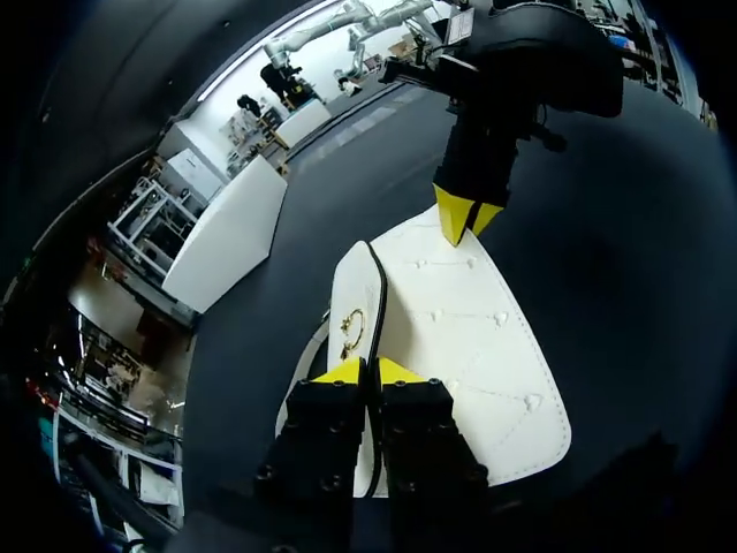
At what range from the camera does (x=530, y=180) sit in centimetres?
22.7

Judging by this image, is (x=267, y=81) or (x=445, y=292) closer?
(x=445, y=292)

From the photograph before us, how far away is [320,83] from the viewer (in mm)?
3831

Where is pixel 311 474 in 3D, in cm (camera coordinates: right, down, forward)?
(-1.6, 5.5, 4.9)

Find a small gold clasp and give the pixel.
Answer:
[351,332]

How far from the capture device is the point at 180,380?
2331 millimetres

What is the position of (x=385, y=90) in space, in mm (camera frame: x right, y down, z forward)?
(90, -971, 1015)

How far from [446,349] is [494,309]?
1.44 inches

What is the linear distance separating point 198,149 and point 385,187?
18.769ft

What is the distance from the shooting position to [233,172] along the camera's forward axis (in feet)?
15.325

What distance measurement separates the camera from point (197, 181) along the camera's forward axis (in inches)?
147.95

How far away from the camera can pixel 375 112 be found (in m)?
0.760

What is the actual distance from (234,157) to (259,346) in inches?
236.39

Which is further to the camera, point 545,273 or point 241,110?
point 241,110

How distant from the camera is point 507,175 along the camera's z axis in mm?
144

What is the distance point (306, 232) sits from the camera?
1.463 feet

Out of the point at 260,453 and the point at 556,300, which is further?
the point at 260,453

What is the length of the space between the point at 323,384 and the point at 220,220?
0.437 meters
